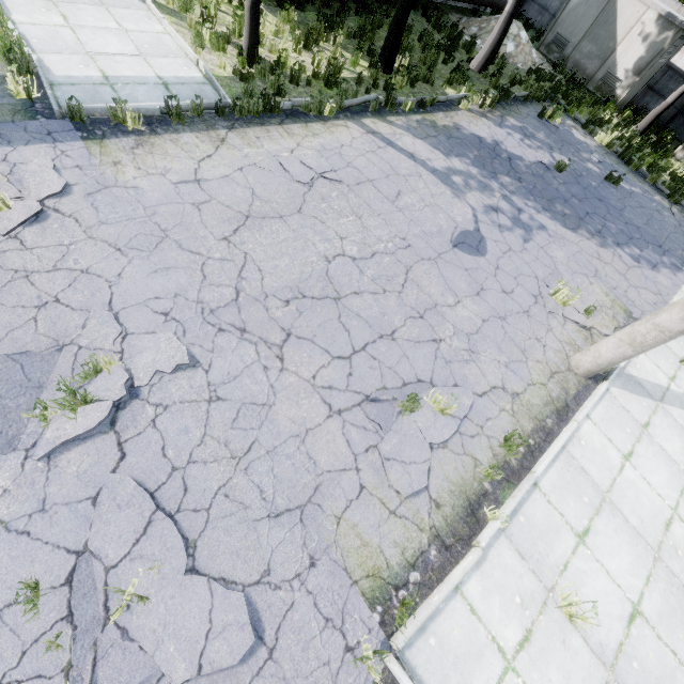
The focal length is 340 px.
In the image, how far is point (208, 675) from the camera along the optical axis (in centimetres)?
306

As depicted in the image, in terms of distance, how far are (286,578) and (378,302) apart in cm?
411

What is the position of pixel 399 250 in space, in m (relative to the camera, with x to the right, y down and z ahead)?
(1.13, -1.81, 6.78)

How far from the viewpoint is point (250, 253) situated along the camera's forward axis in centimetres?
558

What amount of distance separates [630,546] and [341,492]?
178 inches

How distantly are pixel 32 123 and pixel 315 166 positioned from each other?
4764 millimetres

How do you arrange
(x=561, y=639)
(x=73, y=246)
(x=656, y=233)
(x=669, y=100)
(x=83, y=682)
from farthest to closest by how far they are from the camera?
(x=669, y=100) → (x=656, y=233) → (x=73, y=246) → (x=561, y=639) → (x=83, y=682)

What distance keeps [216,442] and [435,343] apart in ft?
12.4

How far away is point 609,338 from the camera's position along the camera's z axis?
20.0ft

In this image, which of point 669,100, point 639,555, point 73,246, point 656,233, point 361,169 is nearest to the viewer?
point 73,246

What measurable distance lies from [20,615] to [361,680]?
3129 millimetres

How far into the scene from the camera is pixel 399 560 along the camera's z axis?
13.2 ft

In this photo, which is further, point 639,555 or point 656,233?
point 656,233

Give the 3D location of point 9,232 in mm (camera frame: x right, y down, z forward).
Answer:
(-4365, -1436, 4484)

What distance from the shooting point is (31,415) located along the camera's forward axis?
346cm

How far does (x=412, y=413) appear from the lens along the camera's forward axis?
5.05 metres

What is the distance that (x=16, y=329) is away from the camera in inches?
156

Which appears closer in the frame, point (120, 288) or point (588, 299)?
point (120, 288)

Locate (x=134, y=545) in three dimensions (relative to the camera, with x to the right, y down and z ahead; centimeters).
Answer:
(-202, 198, 332)

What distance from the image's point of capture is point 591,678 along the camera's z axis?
403 cm

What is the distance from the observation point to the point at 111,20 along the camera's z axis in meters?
7.62

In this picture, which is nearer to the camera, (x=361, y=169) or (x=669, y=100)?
(x=361, y=169)

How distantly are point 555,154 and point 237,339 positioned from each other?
43.2ft
